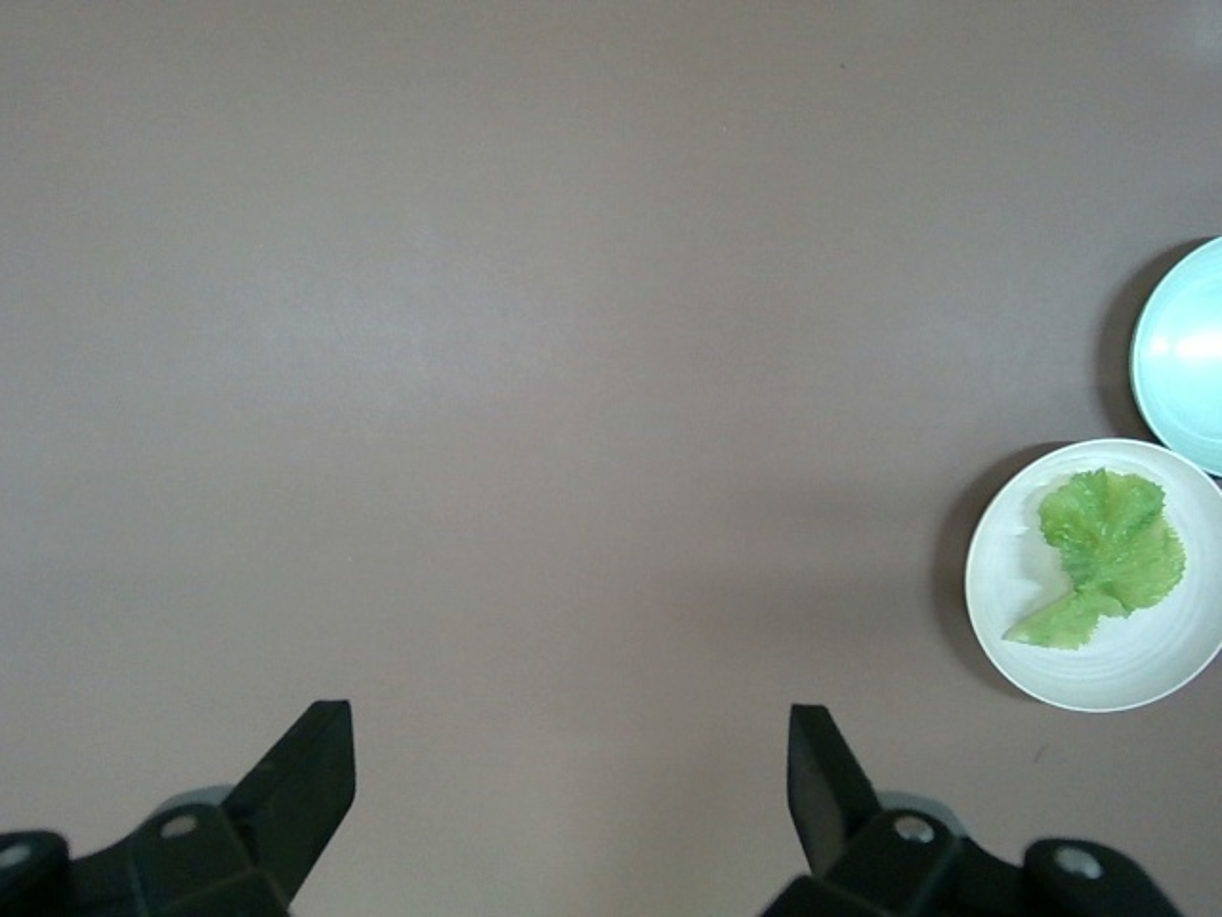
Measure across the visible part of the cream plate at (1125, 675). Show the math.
Real span ≈ 22.6 cm
Edge pixels: (1093, 440), (1093, 711)
Apparent span = 711 - 440 = 271 px
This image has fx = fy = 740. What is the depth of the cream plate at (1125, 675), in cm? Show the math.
Distance = focal length × real span / apparent span = 740 × 22.6 / 271 = 61.7 cm
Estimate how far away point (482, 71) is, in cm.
59.5
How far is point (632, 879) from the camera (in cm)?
65.4
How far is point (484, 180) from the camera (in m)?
0.60
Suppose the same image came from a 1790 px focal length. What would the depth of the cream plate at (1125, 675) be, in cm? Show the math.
Distance = focal length × real span / apparent span = 1790 × 22.6 / 271 = 149.3 cm
